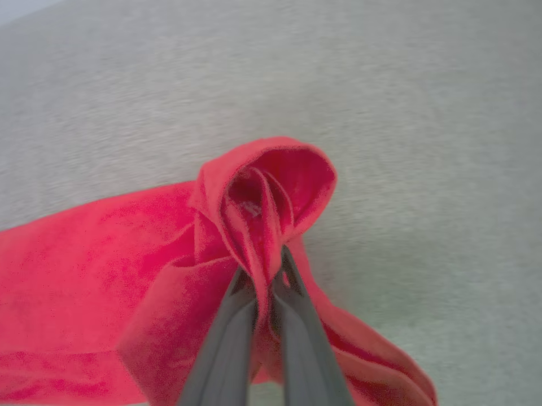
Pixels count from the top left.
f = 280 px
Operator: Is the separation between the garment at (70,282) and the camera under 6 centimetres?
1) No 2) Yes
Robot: 1
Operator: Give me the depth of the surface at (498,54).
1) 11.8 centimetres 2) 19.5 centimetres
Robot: 2
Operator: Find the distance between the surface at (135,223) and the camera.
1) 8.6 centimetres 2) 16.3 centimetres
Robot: 2
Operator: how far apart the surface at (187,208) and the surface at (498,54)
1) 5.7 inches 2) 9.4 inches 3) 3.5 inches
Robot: 2
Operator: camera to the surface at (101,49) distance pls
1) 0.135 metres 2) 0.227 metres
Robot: 2
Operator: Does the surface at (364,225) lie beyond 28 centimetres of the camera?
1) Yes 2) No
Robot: 2
